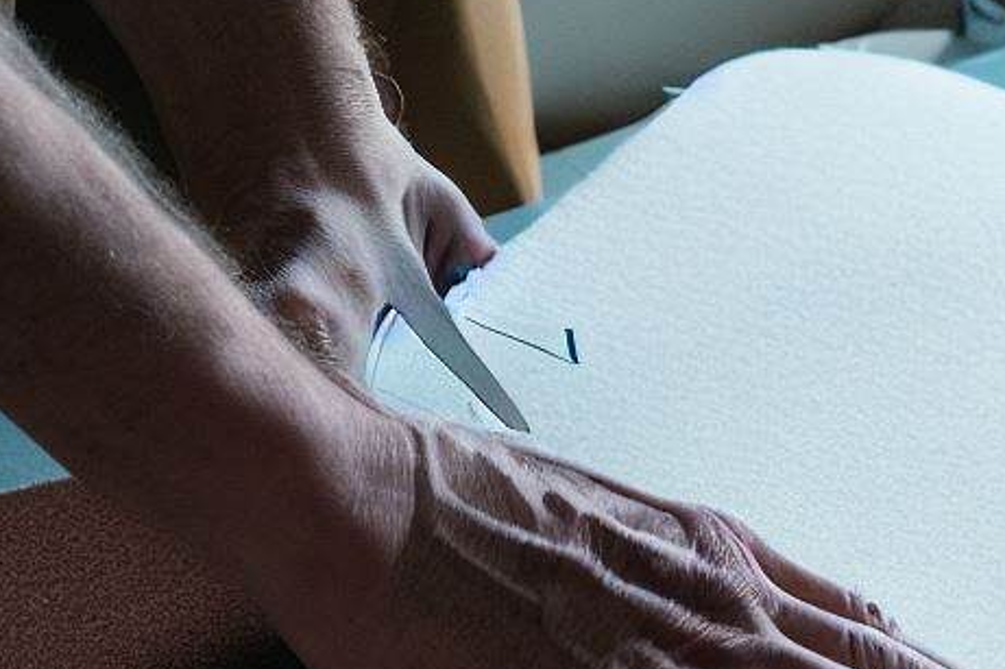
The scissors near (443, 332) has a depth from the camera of 116.1 cm.
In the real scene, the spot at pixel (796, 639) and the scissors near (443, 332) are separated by 19.2 cm, point to point.
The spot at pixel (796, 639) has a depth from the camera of 101.3 cm.
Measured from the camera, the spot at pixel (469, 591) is 100.9 cm away.
